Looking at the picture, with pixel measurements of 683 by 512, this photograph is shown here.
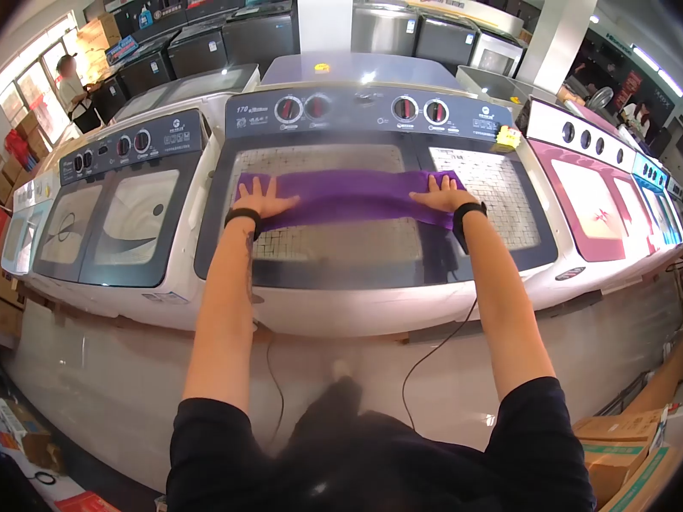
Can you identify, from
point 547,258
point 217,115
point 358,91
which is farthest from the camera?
point 217,115

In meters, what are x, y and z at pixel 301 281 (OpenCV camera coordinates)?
(-0.087, 0.057, 0.569)

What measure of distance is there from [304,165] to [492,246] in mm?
442

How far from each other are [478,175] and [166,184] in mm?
849

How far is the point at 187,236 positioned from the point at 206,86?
0.777 meters

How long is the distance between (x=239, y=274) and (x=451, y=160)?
0.577m

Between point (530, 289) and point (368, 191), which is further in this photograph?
point (530, 289)

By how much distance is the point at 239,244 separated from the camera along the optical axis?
1.128ft

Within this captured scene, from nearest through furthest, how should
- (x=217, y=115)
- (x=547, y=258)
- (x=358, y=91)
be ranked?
(x=547, y=258)
(x=358, y=91)
(x=217, y=115)

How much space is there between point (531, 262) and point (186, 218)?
868 mm

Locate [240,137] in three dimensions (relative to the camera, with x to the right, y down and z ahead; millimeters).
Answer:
(-274, -319, 618)

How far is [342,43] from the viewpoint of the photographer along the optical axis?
154.9 centimetres

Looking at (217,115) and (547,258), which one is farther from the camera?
(217,115)

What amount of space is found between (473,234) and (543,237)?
0.365 meters

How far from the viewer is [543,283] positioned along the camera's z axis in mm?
608

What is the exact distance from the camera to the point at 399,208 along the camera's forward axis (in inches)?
21.01

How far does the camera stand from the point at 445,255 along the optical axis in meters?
0.523

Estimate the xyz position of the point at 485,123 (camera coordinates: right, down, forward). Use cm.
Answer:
(43.3, -39.5, 62.5)

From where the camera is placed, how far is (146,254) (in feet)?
1.634

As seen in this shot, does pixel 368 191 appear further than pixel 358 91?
No

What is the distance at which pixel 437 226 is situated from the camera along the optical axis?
1.744ft

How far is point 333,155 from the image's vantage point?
23.71 inches

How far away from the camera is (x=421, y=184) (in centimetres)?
55.5
